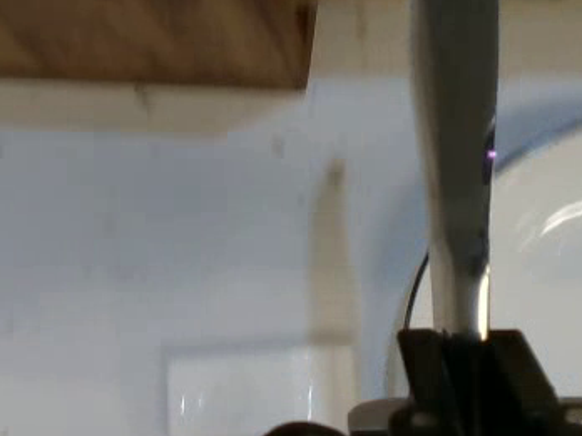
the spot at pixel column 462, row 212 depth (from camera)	17cm
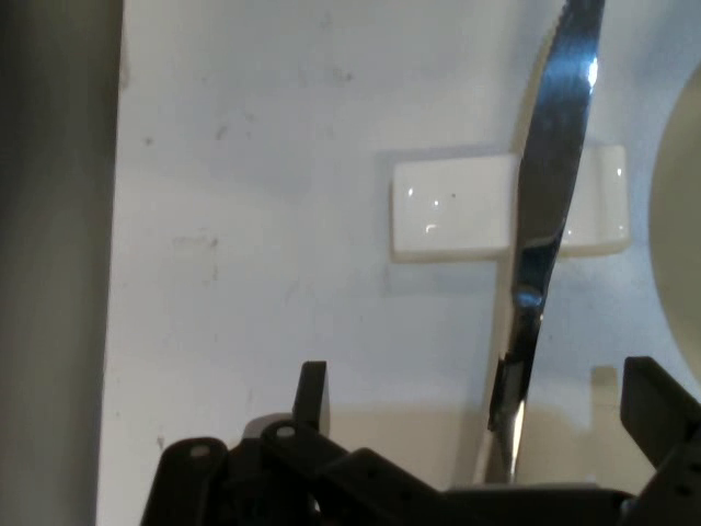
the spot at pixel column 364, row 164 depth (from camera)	24cm
